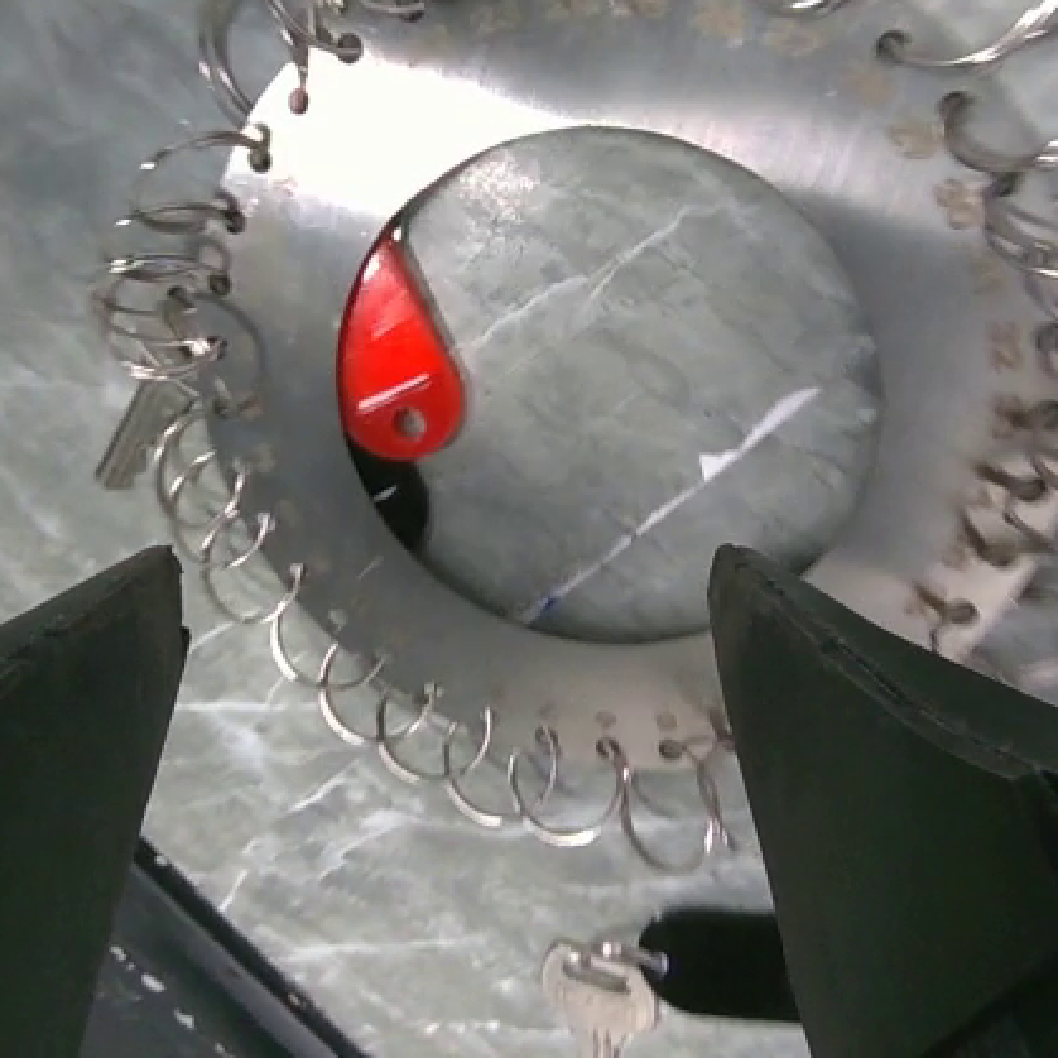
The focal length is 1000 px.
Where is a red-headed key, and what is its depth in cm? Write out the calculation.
Location: (400, 387)
Edge pixels: (354, 290), (426, 454)
Size in the image = sqrt((426 - 354)^2 + (454 - 290)^2) = 179 px
Real size: about 3.0 cm
Depth = focal length * real size / size in the image = 1000 * 3.0 / 179 = 16.8 cm
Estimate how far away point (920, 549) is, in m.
0.154
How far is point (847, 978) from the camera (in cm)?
9.5
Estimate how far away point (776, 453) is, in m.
0.156
